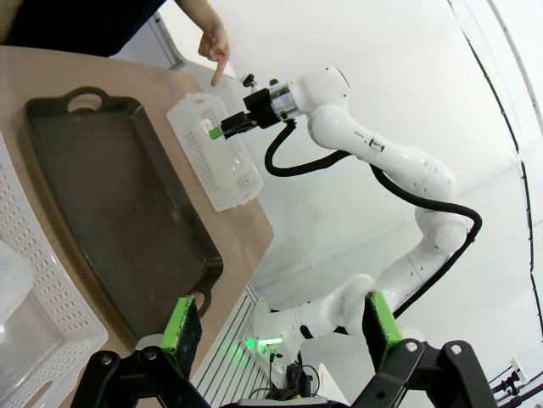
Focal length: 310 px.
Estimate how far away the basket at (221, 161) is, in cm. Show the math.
True size ≈ 28.3 cm
Opposite edges: (187, 95), (242, 203)
Size in the image = √((242 − 187)² + (203 − 95)²) = 121 px
Depth = focal length × true size / size in the image = 310 × 28.3 / 121 = 72.5 cm
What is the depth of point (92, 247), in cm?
36.1
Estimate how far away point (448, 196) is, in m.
0.625
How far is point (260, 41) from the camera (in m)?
1.302
